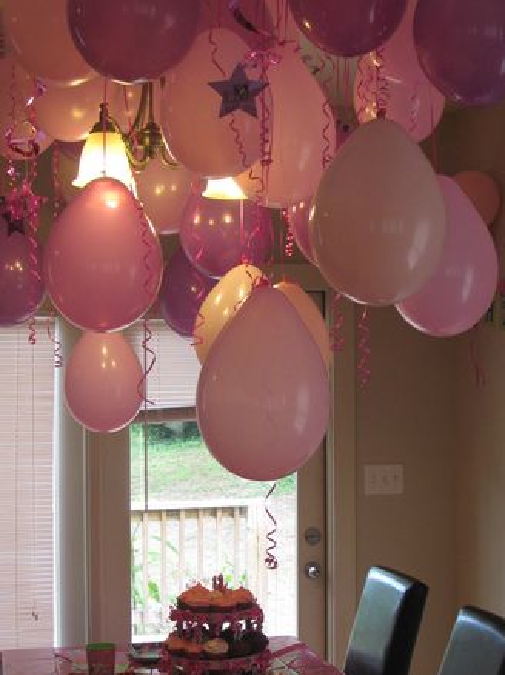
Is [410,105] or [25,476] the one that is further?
[25,476]

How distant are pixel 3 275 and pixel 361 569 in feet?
6.93

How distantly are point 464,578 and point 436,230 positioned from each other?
106 inches

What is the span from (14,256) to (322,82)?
5.17 feet

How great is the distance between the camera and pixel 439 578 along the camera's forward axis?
4175 mm

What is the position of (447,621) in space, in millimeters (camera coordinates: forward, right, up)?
(4156, 730, -1064)

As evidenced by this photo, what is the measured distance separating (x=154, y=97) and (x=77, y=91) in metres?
0.24

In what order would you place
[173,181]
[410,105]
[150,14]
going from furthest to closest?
[173,181] > [410,105] > [150,14]

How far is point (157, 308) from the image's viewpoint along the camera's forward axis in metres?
4.03

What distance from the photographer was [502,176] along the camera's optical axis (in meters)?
3.88

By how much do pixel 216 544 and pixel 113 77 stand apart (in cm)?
261

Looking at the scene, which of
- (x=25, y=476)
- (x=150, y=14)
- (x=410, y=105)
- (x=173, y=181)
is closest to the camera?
(x=150, y=14)

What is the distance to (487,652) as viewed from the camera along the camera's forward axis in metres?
2.48

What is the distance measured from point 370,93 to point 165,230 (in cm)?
66

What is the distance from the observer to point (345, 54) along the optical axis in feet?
5.80

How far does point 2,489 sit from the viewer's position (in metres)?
3.91

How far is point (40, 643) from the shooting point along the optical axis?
389 cm

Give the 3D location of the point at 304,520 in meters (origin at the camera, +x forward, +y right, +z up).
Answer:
(4.14, 0.19, -0.68)

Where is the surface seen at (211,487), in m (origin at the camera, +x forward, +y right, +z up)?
(4.06, -0.15, -0.54)

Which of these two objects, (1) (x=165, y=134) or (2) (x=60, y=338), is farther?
(2) (x=60, y=338)

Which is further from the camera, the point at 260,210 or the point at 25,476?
the point at 25,476

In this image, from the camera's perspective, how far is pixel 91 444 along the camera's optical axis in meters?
3.92

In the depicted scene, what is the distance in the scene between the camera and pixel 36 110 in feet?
7.71
